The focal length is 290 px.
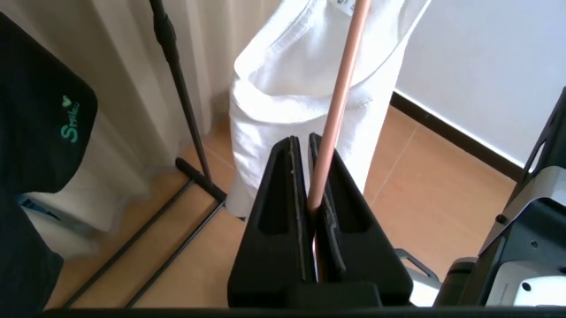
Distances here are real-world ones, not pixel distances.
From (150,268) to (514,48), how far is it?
1.544 m

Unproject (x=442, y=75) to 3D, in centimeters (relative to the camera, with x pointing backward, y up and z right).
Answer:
(-127.4, 36.7, 72.2)

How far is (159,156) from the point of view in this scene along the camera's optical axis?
115.3 cm

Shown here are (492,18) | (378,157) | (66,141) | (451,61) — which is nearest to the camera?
(66,141)

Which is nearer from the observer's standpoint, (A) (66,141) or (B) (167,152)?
(A) (66,141)

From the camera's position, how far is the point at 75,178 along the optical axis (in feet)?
2.796

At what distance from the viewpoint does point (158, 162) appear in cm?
119.5

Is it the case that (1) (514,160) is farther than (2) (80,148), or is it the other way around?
(1) (514,160)

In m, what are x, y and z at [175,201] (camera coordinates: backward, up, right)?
(-1.199, -0.179, -0.427)

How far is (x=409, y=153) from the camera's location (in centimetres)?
143.1

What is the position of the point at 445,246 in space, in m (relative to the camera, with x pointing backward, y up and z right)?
(-1.223, -0.373, 0.706)

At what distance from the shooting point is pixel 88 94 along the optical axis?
0.634 m

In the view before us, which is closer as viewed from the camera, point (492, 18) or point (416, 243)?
point (492, 18)

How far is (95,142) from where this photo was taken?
784 mm

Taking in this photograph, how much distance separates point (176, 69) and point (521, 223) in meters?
0.606

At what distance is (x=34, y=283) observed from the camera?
0.460 metres

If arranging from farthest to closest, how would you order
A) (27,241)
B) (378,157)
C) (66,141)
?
(378,157) → (66,141) → (27,241)

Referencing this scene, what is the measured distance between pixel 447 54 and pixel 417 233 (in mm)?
765

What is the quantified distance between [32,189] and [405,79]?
1.453 m

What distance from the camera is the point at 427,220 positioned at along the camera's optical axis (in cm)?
127.1

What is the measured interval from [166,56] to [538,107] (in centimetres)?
132.9

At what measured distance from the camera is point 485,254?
13.24 inches

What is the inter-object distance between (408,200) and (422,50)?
2.172ft
